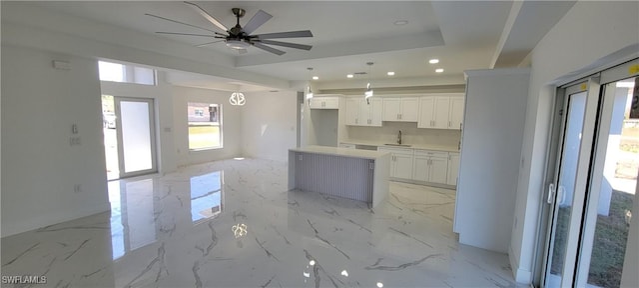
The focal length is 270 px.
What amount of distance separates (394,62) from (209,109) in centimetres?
608

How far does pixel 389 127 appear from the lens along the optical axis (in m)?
6.80

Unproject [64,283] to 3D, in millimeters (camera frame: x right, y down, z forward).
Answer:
(-2250, 1229, 2369)

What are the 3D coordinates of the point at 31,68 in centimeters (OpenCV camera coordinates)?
(-353, -92, 329)

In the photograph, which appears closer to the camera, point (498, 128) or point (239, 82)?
point (498, 128)

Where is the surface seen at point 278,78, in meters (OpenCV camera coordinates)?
(-1.04, -1.64, 6.75)

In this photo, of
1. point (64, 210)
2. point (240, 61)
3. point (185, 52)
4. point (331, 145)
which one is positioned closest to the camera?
point (64, 210)

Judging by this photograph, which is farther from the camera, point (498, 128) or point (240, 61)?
point (240, 61)

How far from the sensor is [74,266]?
2.62 m

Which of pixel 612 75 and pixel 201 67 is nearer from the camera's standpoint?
pixel 612 75

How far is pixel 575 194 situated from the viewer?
6.04 feet

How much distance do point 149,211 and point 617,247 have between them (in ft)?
16.7

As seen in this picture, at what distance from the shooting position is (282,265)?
2699 millimetres

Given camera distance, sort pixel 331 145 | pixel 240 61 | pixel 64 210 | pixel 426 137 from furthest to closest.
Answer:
1. pixel 331 145
2. pixel 426 137
3. pixel 240 61
4. pixel 64 210

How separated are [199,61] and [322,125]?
12.7 ft

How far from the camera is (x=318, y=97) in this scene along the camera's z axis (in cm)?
707

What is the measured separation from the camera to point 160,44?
13.6 feet

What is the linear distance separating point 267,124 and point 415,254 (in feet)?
21.8

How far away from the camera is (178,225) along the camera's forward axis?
3.62 m

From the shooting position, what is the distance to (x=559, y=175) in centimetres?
223

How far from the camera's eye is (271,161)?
8.46 metres

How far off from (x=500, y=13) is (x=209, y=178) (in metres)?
6.01

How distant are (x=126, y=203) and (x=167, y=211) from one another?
0.96 metres
